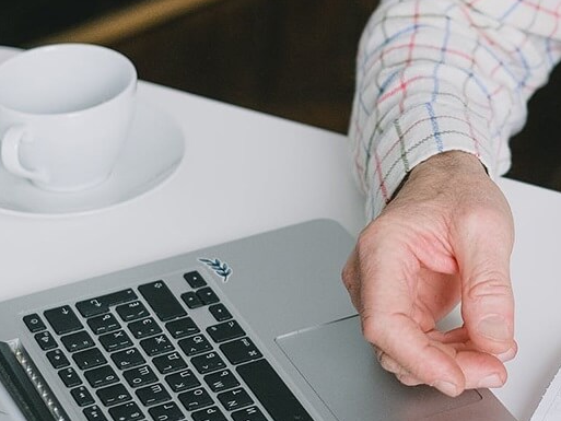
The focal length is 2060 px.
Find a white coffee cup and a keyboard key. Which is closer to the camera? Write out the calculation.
White coffee cup: at (62, 114), depth ≈ 127.3 cm
Keyboard key: at (284, 409), depth ≈ 112.0 cm
Comparison: 112.0 < 127.3
Closer to the camera: keyboard key
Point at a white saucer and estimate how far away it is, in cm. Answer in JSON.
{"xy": [32, 200], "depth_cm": 130.2}
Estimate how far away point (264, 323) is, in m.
1.19
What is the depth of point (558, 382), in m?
1.14
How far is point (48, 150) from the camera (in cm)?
128.3
